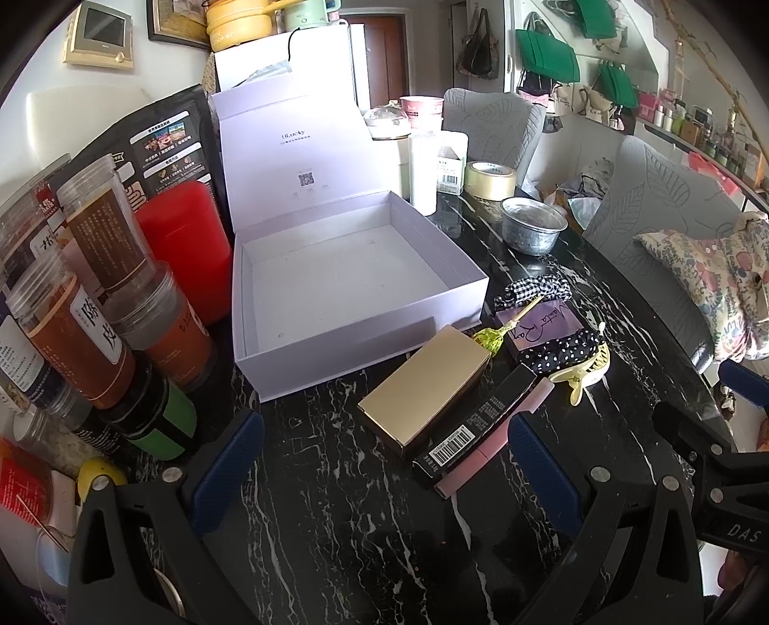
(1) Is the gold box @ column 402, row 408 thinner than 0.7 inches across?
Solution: No
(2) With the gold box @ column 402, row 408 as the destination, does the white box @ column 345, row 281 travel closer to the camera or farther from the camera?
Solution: Closer
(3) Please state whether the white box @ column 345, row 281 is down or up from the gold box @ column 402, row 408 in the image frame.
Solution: Up
